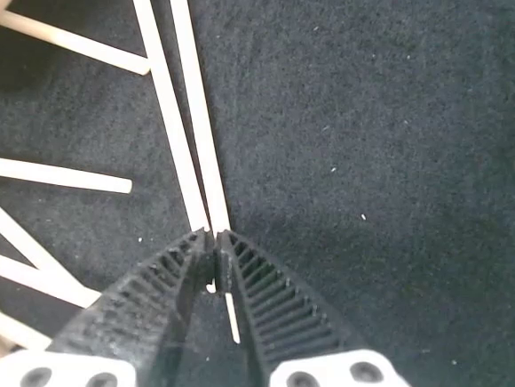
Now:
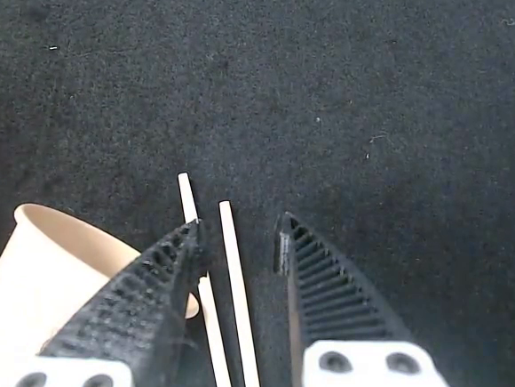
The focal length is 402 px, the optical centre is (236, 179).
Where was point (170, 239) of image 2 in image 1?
on the gripper
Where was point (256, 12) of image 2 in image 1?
out of view
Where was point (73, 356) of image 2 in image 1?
on the gripper
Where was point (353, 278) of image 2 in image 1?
on the gripper
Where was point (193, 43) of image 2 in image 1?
out of view
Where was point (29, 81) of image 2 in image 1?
out of view
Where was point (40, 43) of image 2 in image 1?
out of view
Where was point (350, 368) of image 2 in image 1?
on the gripper
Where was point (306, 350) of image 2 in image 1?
on the gripper
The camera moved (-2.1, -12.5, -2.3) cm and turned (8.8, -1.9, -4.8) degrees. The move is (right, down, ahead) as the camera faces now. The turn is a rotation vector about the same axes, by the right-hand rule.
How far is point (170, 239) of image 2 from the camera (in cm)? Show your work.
Match in image 1: it moves with the camera, so can't triangulate
Depth ≈ 12.2 cm
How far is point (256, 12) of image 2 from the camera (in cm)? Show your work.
Match in image 1: out of view, so can't triangulate
Depth ≈ 20.7 cm
